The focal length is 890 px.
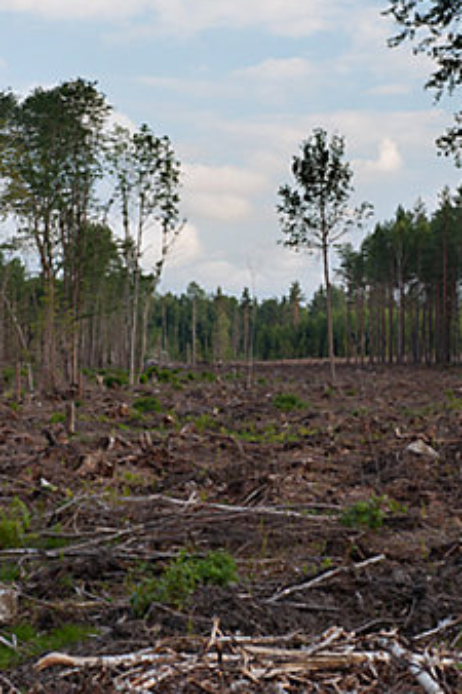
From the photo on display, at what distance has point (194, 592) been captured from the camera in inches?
225

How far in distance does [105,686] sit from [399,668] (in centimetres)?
142

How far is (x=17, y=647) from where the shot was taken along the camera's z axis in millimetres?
5095

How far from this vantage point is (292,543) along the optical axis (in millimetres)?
7341

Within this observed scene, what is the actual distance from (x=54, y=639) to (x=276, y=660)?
1544mm

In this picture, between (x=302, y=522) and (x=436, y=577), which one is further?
(x=302, y=522)

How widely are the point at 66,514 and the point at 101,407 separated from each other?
462 inches

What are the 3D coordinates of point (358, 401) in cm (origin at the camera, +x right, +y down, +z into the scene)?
(335, 144, 2325)

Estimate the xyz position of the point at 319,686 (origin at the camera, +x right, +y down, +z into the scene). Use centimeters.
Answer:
(42, 162, 415)

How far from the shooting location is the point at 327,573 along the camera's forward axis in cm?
592

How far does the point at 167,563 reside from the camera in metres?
6.74

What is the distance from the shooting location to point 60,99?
32.3 m

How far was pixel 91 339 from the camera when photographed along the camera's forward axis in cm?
6737

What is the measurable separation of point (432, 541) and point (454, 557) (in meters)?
0.64

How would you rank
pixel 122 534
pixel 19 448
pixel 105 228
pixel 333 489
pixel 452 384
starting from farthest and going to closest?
pixel 105 228 → pixel 452 384 → pixel 19 448 → pixel 333 489 → pixel 122 534

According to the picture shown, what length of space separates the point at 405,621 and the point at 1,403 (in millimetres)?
18292

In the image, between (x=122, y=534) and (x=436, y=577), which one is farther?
(x=122, y=534)

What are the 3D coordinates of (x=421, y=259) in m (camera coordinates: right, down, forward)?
(13.88, -6.31, 64.38)

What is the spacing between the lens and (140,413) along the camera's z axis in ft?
60.8

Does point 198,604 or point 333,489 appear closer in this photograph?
point 198,604

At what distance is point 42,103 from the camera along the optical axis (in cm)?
3260

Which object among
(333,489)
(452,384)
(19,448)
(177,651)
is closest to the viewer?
(177,651)

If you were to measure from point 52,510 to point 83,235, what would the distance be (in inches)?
950
